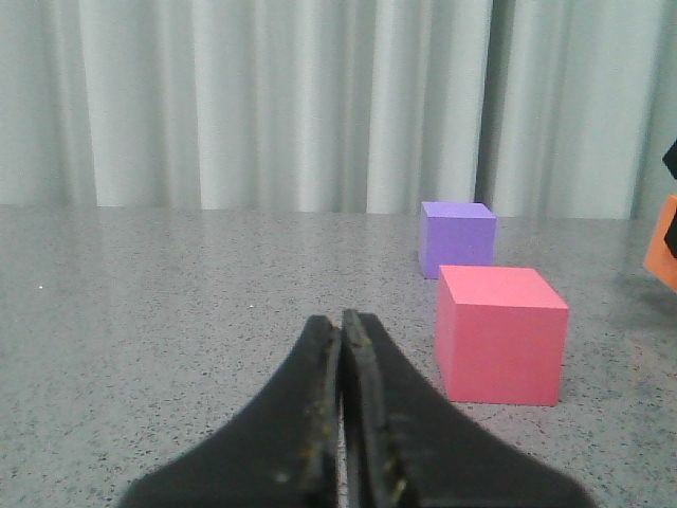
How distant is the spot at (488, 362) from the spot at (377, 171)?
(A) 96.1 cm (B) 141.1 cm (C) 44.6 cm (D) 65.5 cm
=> (C) 44.6 cm
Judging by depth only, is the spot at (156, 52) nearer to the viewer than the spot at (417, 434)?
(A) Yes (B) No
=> (B) No
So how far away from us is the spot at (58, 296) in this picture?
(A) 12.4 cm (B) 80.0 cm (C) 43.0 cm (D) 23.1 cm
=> (C) 43.0 cm
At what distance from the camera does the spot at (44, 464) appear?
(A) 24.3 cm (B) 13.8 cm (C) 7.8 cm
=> (A) 24.3 cm
